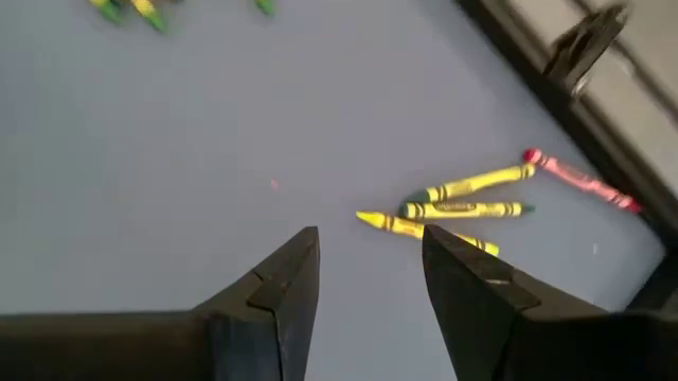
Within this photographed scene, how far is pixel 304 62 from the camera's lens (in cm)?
21.0

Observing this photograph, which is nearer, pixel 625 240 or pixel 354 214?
pixel 354 214

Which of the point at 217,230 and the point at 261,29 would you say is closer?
the point at 217,230

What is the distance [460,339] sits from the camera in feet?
0.263

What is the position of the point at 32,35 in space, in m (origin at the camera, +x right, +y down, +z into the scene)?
(-0.167, -0.084, 0.186)

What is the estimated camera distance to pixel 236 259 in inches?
7.38

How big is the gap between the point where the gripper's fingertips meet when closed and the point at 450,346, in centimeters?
3.6

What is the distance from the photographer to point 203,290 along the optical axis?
182mm

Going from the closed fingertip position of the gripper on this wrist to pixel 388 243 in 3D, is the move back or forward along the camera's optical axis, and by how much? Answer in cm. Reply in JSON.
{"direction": "forward", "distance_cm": 9.3}

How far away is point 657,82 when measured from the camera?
0.247 metres

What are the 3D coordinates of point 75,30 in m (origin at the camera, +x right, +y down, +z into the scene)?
(-0.146, -0.089, 0.190)

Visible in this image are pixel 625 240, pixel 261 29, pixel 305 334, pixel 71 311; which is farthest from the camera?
pixel 625 240

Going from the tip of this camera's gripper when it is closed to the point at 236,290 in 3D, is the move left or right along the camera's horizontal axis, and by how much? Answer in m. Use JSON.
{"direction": "left", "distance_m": 0.030}

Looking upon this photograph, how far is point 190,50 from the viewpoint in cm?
20.0

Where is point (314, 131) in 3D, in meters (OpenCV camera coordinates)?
(-0.014, -0.034, 0.205)

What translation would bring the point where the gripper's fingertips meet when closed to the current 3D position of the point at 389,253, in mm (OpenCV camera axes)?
(20, 19, 93)

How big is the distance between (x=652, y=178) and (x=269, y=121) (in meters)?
0.253

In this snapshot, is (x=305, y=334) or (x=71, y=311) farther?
(x=71, y=311)

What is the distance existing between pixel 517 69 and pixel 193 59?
210 mm

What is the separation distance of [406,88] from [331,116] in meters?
0.053

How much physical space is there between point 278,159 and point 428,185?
9.3cm

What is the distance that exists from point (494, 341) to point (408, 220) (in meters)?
0.141

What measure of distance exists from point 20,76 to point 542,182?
1.030 ft

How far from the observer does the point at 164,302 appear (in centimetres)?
17.8

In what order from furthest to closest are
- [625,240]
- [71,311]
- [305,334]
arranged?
[625,240] → [71,311] → [305,334]

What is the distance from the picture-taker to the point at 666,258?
0.231 m

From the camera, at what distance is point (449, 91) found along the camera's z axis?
224mm
